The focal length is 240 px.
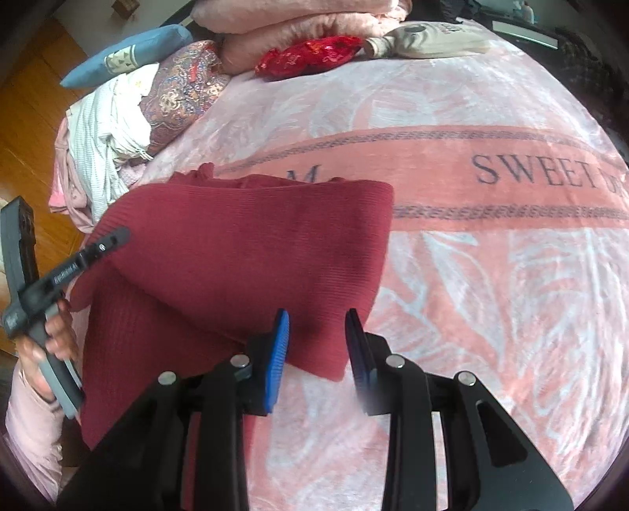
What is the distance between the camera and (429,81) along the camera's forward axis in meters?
0.274

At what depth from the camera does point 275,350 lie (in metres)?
0.089

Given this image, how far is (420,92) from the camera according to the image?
267 mm

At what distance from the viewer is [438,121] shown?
0.233 metres

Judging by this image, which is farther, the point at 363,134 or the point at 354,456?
the point at 363,134

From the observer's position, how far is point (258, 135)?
0.356m

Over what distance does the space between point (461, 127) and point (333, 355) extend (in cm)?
28.2

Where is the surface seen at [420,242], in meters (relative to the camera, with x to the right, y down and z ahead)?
(0.086, -0.013, 0.186)

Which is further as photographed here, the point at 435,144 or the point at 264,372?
the point at 435,144

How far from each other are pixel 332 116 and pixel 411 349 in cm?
31.0

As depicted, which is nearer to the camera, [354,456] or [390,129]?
[354,456]

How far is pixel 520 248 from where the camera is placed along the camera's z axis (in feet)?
0.489

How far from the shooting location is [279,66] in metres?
0.447

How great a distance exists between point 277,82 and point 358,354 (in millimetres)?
595

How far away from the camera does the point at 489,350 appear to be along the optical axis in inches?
5.18

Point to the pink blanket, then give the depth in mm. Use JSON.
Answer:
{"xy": [491, 295], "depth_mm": 147}

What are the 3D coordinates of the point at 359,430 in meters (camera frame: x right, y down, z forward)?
(0.032, 0.126, 0.141)

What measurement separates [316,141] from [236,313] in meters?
0.233

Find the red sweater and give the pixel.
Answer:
(244, 251)
